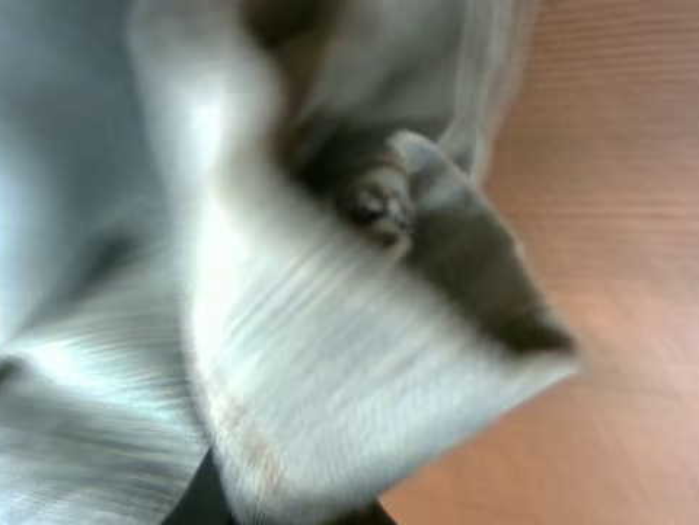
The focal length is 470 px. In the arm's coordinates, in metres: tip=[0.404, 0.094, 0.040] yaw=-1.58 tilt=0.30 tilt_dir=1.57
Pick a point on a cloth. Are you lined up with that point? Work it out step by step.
Cloth: at (13, 285)
Spot straight below the gripper: (334, 317)
Error right in the image ≈ -0.105 m
Error up in the image ≈ -0.001 m
Image right, in the arm's axes = (cos(yaw), sin(yaw)) = (cos(-1.58), sin(-1.58)) = (-0.009, -1.000)
Image up, in the arm's axes = (-sin(yaw), cos(yaw)) = (1.000, -0.009)
Move = error right × image right + error up × image up = -0.105 × (-0.009, -1.000) + (-0.001) × (1.000, -0.009) = (0.000, 0.105) m
New position = tip + move = (0.404, 0.094) + (0.000, 0.105) = (0.404, 0.199) m
Length of the move = √(0.000² + 0.105²) = 0.105 m
Lined up (within 0.02 m)? 0.105 ≥ 0.02, so no
